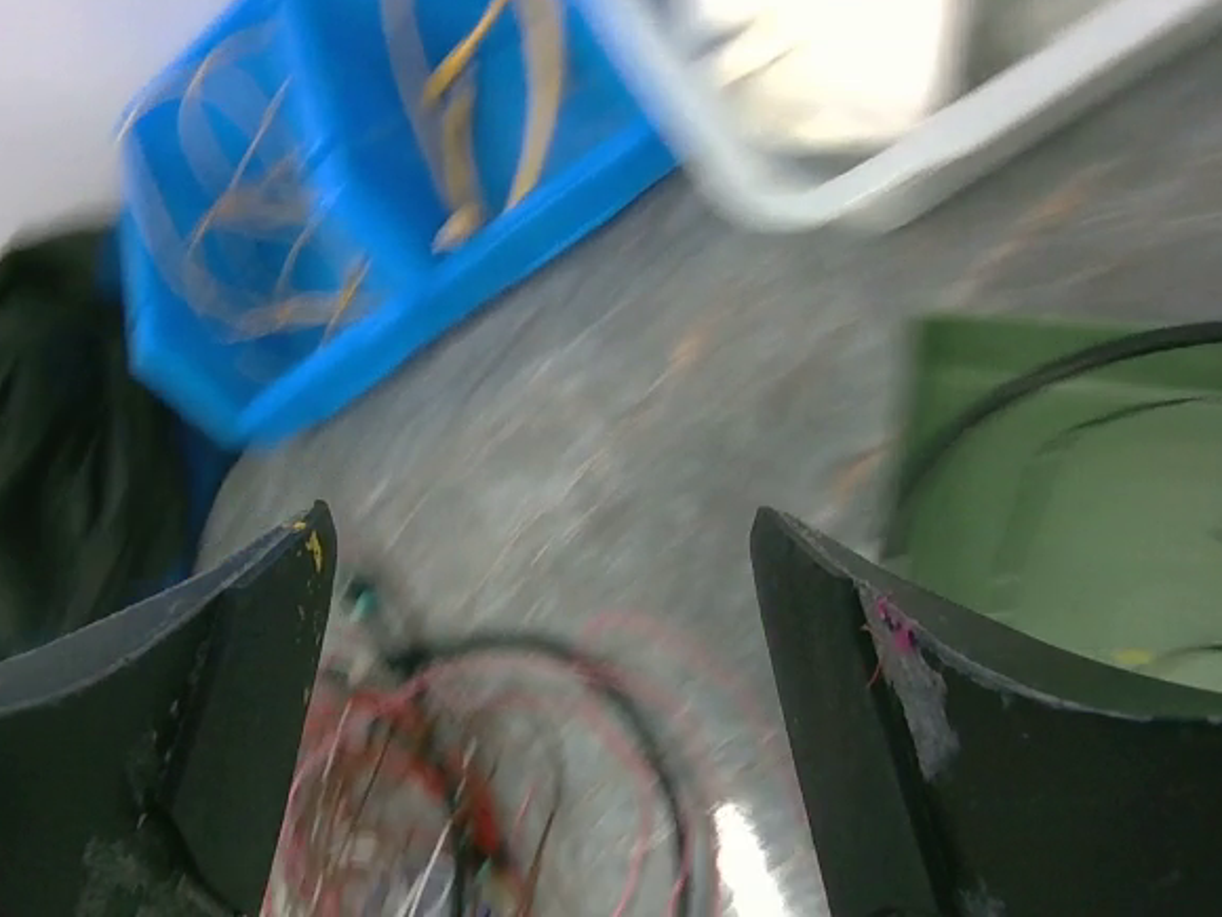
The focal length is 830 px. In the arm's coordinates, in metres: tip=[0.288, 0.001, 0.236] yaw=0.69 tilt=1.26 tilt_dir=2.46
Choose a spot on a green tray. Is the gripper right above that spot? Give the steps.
Green tray: at (1075, 517)
Going straight down, the gripper lands at: (846, 620)
Gap right in the image ≈ 0.086 m
Gap up in the image ≈ 0.032 m
Image right, in the arm's axes = (cos(yaw), sin(yaw)) = (cos(0.69), sin(0.69)) = (0.771, 0.637)
Image up, in the arm's axes = (-sin(yaw), cos(yaw)) = (-0.637, 0.771)
Move = gap right · image right + gap up · image up = 0.086 · (0.771, 0.637) + 0.032 · (-0.637, 0.771) = (0.046, 0.079) m
Target = tip + move = (0.288, 0.001) + (0.046, 0.079) = (0.334, 0.080) m
Length of the move = √(0.046² + 0.079²) = 0.091 m
Lined up (within 0.02 m)? 0.091 ≥ 0.02, so no
